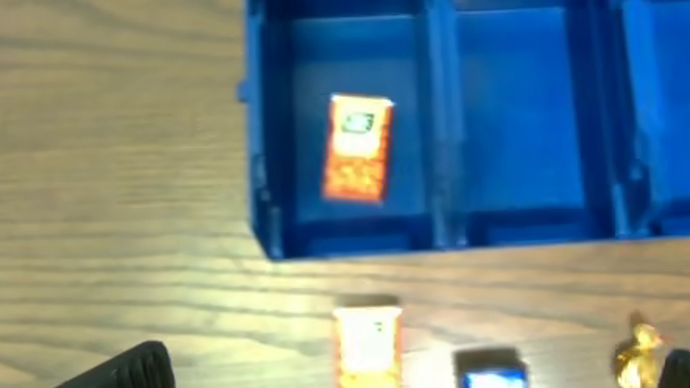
Judging by the picture, is the gripper right of the blue tray located at (597, 55) or left of it? -> left
relative to the blue tray located at (597, 55), is the orange box located at (355, 173) down or up in the photo -> down
Is the orange box located at (355, 173) to the left or right of the blue tray located at (597, 55) in the image? -> left
Would the fingertips overshoot the level of the orange box located at (355, 173) were the gripper moved 0.09 m forward along its axis? (Y/N) -> N
